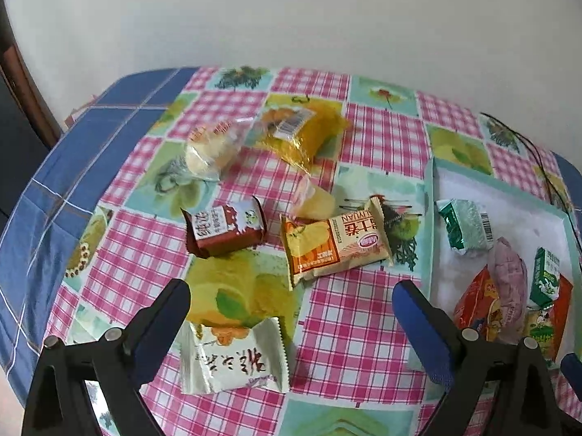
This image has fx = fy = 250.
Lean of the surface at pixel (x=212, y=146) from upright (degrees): 59
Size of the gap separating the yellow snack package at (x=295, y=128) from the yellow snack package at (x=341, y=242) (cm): 6
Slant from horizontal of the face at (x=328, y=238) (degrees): 14
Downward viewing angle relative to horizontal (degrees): 60
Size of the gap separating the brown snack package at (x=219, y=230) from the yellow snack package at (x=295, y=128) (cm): 5
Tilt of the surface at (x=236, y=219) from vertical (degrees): 89
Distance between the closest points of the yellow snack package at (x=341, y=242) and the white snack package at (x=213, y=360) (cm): 3
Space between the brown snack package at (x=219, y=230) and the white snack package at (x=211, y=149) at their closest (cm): 4
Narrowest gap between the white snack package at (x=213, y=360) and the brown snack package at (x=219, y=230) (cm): 6
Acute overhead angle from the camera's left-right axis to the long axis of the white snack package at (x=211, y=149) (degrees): 66
